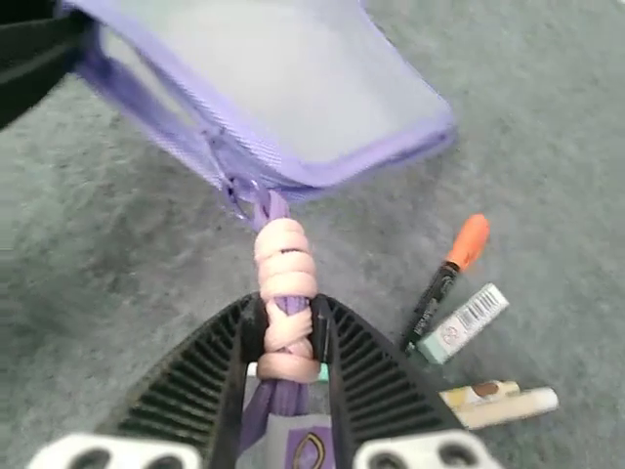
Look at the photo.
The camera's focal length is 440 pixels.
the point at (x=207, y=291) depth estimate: 25.6 cm
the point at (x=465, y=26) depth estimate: 35.4 cm
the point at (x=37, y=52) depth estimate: 15.6 cm
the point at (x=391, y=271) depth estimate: 27.6 cm
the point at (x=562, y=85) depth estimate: 34.7 cm
